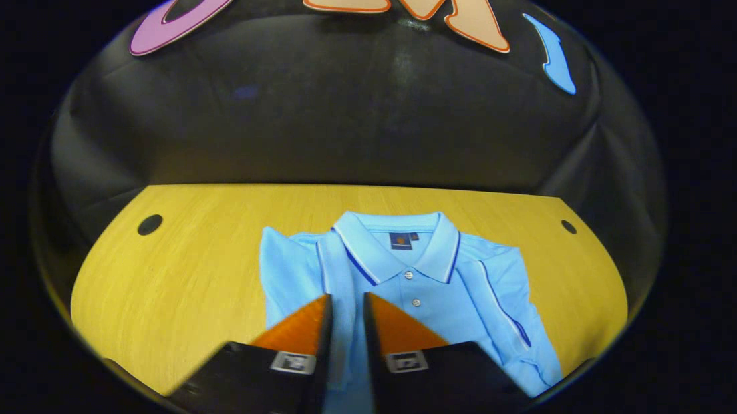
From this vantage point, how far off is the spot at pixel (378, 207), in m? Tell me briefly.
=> 0.304 metres.
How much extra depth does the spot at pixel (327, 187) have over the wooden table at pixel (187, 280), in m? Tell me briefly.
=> Around 0.178 metres, I think.
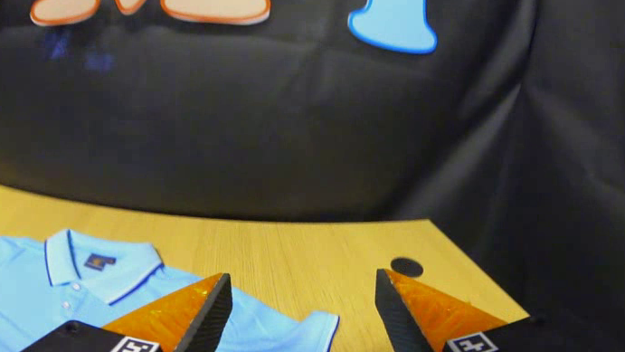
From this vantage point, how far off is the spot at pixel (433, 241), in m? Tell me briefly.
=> 0.490 metres.
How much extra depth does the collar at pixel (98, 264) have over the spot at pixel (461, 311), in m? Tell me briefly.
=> Around 0.188 metres, I think.
